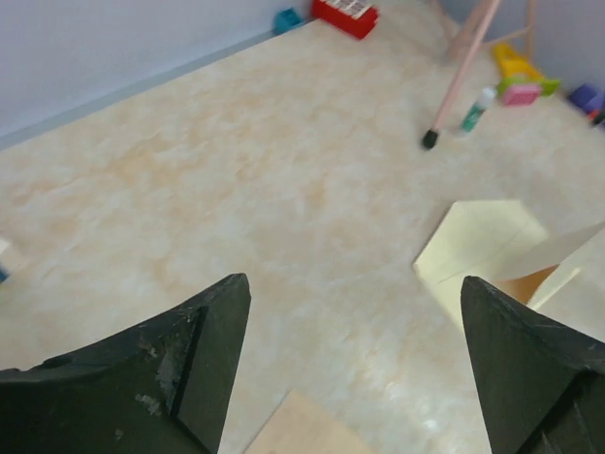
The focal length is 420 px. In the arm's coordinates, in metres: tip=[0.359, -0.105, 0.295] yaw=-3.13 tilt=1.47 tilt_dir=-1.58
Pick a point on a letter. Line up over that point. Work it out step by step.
Letter: at (485, 238)
Where the gripper would land: (283, 426)
Gap right in the picture ≈ 0.241 m
Gap up in the picture ≈ 0.237 m
Picture right, in the arm's axes = (cos(yaw), sin(yaw)) = (cos(-3.13), sin(-3.13)) = (-1.000, -0.012)
Picture up, in the arm's axes = (-sin(yaw), cos(yaw)) = (0.012, -1.000)
Move = gap right × picture right + gap up × picture up = 0.241 × (-1.000, -0.012) + 0.237 × (0.012, -1.000) = (-0.238, -0.240) m
Target = tip + move = (0.359, -0.105) + (-0.238, -0.240) = (0.121, -0.345) m
Length of the move = √((-0.238)² + (-0.240)²) = 0.338 m
Lined up before the move (within 0.02 m)? 0.338 ≥ 0.02, so no
